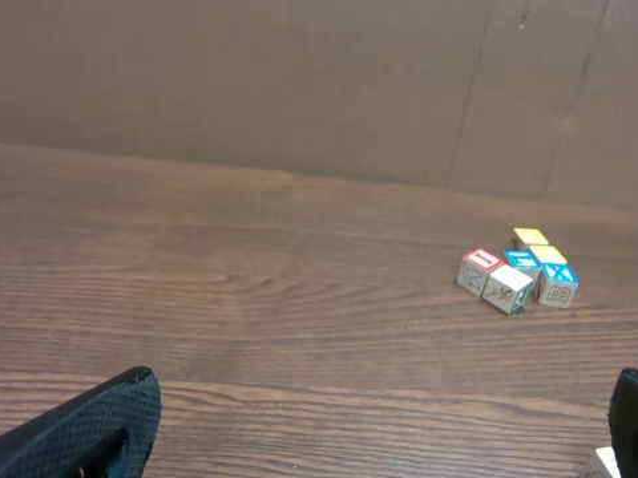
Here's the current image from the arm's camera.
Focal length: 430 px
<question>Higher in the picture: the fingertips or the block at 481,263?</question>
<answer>The block at 481,263 is higher in the picture.</answer>
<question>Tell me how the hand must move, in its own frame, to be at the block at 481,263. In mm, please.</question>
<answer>You'd move 96 mm to the right, 126 mm down and 284 mm forward.</answer>
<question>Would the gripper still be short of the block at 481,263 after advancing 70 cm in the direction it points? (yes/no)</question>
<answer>No</answer>
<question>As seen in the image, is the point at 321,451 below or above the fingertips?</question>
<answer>In the image, the point at 321,451 is below the fingertips.</answer>
